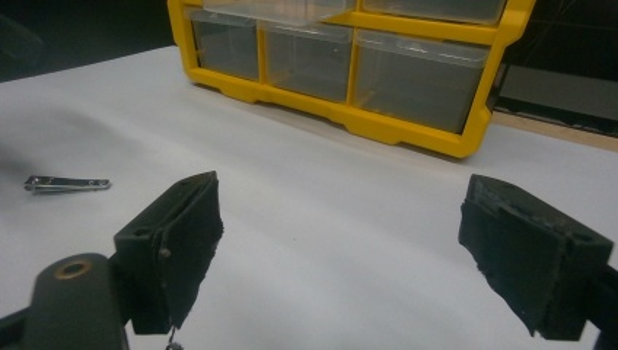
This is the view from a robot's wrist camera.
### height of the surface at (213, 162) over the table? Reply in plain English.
Its height is 0 mm.

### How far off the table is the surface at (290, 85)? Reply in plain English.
It's 32 mm up.

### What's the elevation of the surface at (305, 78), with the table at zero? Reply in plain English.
Its height is 44 mm.

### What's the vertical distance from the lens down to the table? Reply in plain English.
It's 163 mm up.

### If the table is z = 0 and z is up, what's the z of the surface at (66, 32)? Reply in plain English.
Its height is 52 mm.

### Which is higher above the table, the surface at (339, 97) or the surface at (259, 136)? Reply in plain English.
The surface at (339, 97) is higher.

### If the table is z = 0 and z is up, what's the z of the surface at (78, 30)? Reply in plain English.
It's 53 mm up.

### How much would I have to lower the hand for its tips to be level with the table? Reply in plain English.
The drop is 93 mm.

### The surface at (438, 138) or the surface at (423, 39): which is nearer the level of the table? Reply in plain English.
The surface at (438, 138) is lower.

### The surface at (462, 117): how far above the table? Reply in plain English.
Its height is 43 mm.

